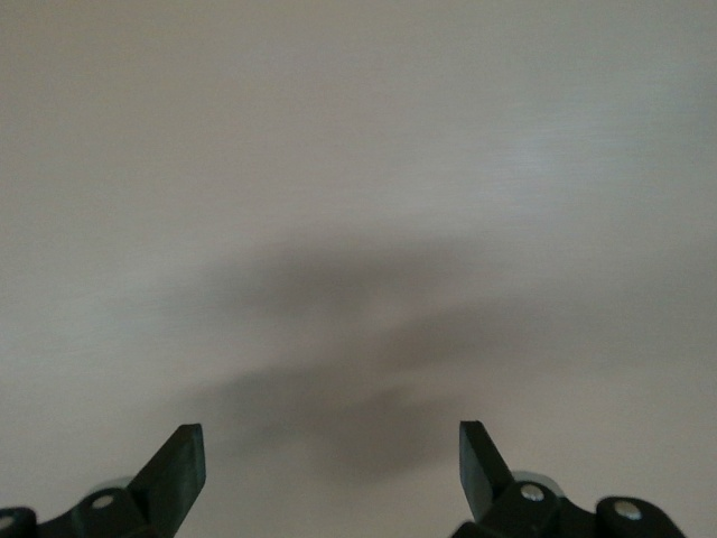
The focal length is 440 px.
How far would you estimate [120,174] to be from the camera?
22.5 centimetres

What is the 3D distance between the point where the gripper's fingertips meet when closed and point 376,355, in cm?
5.7

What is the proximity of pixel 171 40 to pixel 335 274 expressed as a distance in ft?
0.47

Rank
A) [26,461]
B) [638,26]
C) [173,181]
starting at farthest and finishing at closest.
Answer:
[26,461]
[173,181]
[638,26]

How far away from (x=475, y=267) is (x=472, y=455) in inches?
3.75

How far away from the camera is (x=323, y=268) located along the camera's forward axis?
0.702ft

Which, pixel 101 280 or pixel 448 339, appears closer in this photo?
pixel 448 339

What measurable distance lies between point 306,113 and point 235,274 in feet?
0.28

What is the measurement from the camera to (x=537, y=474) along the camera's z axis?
20.6cm

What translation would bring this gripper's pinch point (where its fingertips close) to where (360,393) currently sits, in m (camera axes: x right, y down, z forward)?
(0.010, 0.002, 0.053)

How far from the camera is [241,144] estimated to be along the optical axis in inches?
8.43

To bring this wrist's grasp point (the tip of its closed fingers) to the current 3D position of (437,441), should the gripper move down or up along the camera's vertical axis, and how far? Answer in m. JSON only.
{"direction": "down", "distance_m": 0.024}

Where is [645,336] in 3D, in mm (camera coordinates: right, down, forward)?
(129, 30, 195)

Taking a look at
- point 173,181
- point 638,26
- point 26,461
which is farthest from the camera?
point 26,461

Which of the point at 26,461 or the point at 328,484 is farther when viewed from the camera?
the point at 26,461

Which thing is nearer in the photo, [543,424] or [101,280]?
[543,424]

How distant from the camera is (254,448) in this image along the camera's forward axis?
22.8 centimetres

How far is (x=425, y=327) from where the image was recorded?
0.21m

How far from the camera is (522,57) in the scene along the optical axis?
0.629ft

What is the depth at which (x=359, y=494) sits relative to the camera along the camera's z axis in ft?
0.73

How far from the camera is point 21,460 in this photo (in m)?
0.25

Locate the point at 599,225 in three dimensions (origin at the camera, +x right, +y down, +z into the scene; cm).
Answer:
(10.7, -2.0, 19.4)

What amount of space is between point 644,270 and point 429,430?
0.407 feet

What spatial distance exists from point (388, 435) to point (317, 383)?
1.72 inches

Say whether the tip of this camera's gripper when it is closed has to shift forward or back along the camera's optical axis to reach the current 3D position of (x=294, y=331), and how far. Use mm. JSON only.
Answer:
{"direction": "forward", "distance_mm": 55}

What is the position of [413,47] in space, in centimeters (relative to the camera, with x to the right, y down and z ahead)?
(2.4, -10.3, 19.8)

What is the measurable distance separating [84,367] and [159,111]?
0.14 m
